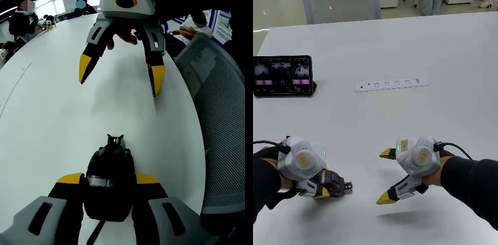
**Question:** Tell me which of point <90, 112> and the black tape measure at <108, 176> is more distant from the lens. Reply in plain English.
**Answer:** Of point <90, 112> and the black tape measure at <108, 176>, the one sitting further away is point <90, 112>.

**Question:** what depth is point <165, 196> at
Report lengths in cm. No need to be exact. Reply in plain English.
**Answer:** Point <165, 196> appears at a camera distance of 6 cm.

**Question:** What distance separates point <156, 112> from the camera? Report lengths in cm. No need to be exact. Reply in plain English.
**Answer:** Relative to the camera, point <156, 112> sits at a depth of 20 cm.

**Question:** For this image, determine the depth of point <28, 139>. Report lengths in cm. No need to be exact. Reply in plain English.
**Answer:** Point <28, 139> has a depth from the camera of 17 cm.

